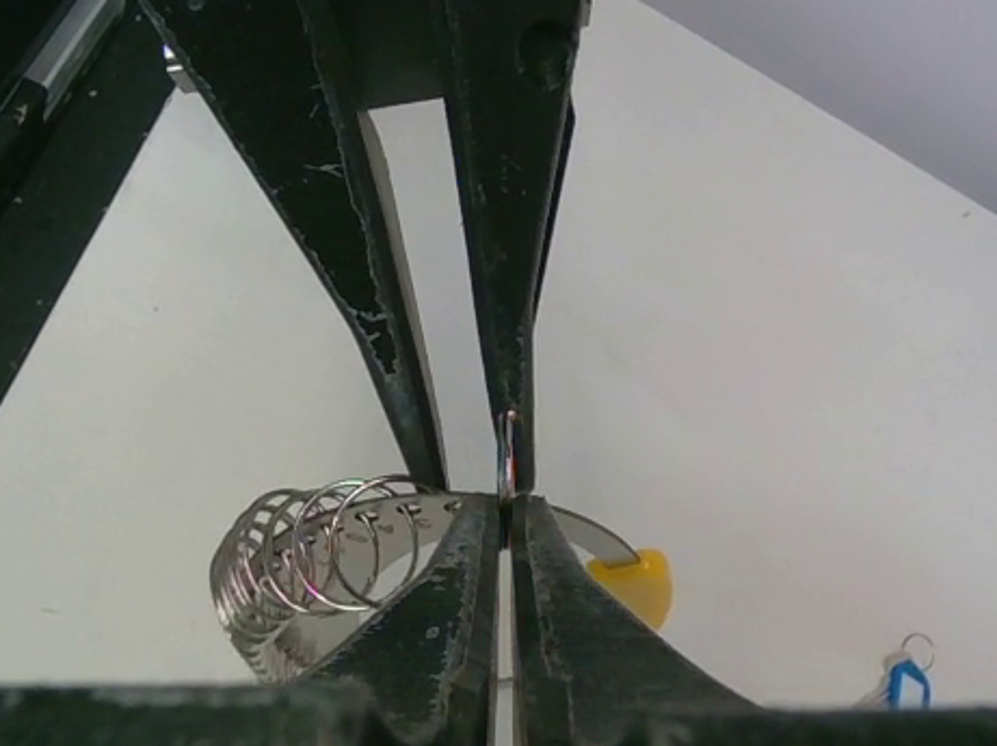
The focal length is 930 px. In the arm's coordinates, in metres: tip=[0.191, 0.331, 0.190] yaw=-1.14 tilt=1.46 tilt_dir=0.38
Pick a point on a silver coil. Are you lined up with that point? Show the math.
Silver coil: at (314, 550)
Spot straight below the gripper: (251, 743)
Offset right in the picture ~ -0.020 m (measured parallel to the ground, though from here the point appears right of the landing spot)
Offset up in the picture ~ 0.006 m
Picture right, in the arm's axes = (cos(yaw), sin(yaw)) = (cos(-1.14), sin(-1.14)) = (0.418, -0.909)
Picture up, in the arm's axes = (-sin(yaw), cos(yaw)) = (0.909, 0.418)
Move = offset right * picture right + offset up * picture up = -0.020 * (0.418, -0.909) + 0.006 * (0.909, 0.418) = (-0.003, 0.021) m
Goal = tip + move = (0.191, 0.331) + (-0.003, 0.021) = (0.188, 0.352) m
Distance to move = sqrt((-0.003)**2 + 0.021**2) = 0.021 m
Lined up (within 0.02 m)? 0.021 >= 0.02, so no
